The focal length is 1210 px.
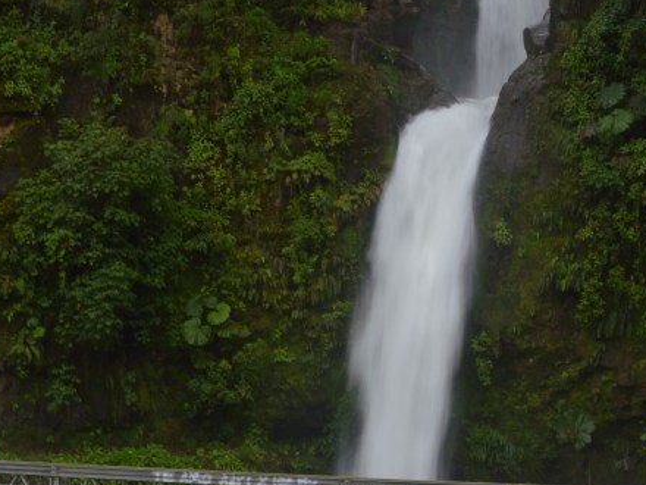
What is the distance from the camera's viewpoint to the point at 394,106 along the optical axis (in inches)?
911

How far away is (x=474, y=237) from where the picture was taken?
20.5 metres

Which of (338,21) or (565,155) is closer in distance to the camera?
(565,155)

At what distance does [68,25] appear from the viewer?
23.9m

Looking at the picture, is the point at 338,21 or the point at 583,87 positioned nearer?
the point at 583,87

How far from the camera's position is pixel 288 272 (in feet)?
71.1

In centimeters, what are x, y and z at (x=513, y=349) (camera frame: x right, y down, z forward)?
(310, 174, 1949)

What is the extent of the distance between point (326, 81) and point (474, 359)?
21.8ft

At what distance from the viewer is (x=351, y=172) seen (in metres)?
22.6

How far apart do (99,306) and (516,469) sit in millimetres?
7461

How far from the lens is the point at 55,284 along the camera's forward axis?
21698mm

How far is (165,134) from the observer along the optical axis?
22.8 metres

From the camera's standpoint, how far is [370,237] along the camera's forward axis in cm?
2168

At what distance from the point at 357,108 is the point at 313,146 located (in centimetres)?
117

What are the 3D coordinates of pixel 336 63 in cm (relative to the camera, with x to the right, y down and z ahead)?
(28, -345, 2350)

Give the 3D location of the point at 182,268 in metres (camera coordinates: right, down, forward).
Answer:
(-2.49, 0.46, 21.90)

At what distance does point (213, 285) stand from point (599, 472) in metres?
7.61

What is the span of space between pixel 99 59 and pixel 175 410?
22.8 ft

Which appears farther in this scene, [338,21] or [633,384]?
[338,21]

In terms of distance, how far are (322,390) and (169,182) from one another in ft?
15.2

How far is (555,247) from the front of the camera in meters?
19.7
